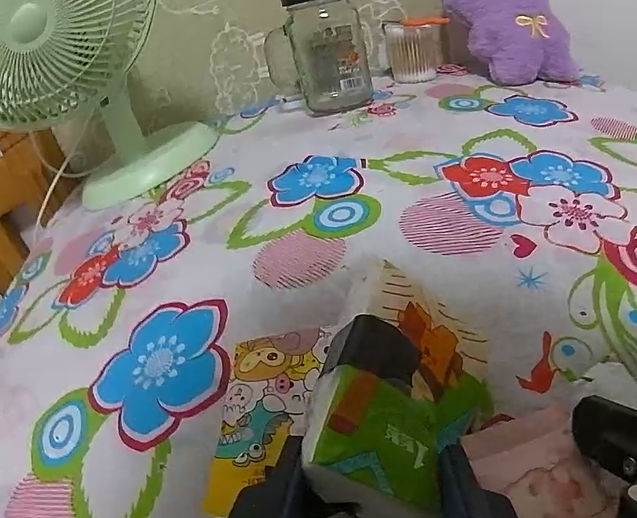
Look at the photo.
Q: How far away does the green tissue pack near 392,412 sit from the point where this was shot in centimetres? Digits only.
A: 10.5
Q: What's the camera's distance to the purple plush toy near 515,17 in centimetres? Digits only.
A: 40.5
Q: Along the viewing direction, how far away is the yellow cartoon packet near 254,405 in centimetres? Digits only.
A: 13.6
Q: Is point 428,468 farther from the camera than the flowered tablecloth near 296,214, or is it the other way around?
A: flowered tablecloth near 296,214
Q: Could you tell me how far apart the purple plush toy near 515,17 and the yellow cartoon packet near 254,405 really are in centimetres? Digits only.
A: 48.9
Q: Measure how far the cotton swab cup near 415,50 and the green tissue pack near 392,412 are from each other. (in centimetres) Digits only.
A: 47.5
